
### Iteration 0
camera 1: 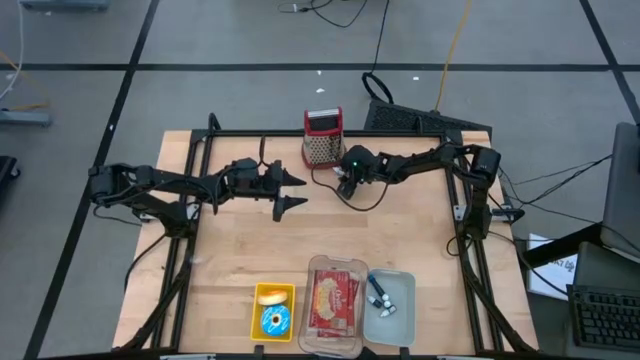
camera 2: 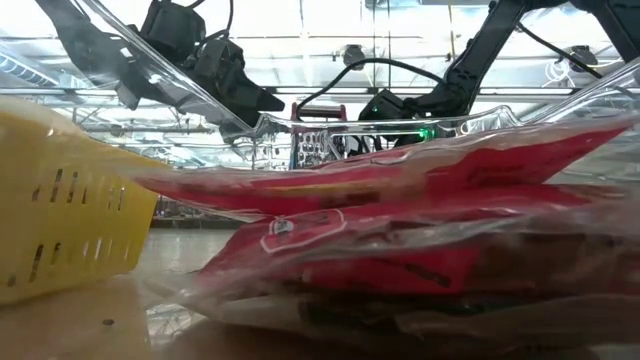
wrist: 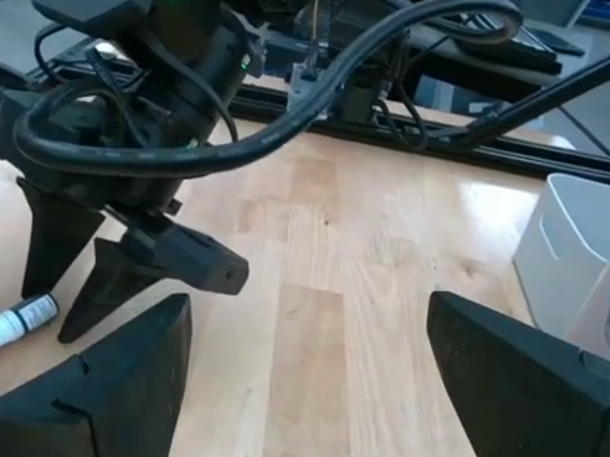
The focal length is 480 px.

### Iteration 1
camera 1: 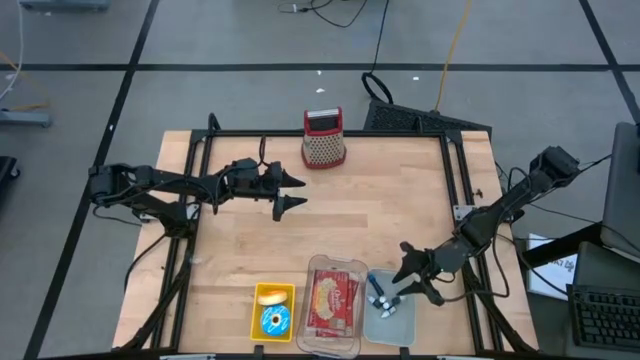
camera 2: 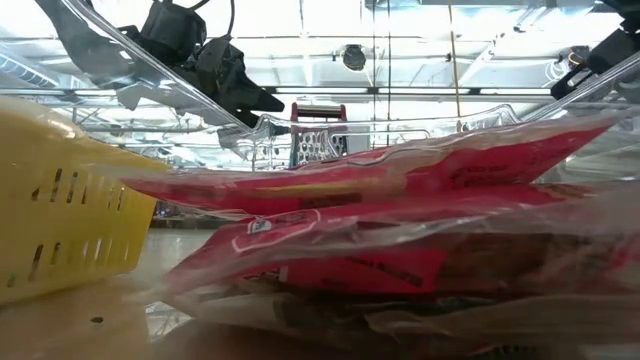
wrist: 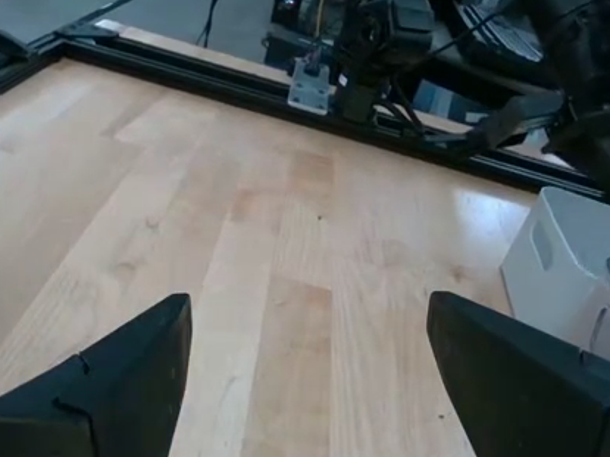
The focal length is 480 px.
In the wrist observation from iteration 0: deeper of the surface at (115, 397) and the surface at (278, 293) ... The surface at (278, 293)
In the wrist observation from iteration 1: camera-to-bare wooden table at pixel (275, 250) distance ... 38.5cm
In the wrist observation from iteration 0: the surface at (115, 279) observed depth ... 25.6cm
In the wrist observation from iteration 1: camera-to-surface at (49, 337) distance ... 26.1cm
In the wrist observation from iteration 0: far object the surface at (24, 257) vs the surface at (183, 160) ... The surface at (24, 257)
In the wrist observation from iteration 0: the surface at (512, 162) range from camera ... 61.6cm
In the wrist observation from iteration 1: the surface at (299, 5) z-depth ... 345.9cm
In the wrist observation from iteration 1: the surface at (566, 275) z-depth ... 34.7cm
